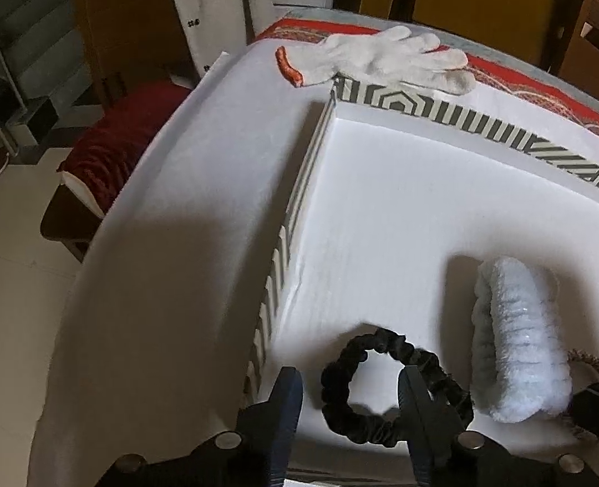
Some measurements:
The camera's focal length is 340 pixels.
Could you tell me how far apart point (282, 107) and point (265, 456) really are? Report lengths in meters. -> 0.239m
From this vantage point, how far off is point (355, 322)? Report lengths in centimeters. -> 16.4cm
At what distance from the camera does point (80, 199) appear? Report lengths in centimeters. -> 64.3cm
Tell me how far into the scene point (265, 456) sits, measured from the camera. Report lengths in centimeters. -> 7.0cm
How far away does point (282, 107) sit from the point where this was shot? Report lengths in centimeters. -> 25.1cm
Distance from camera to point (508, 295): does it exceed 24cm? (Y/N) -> N
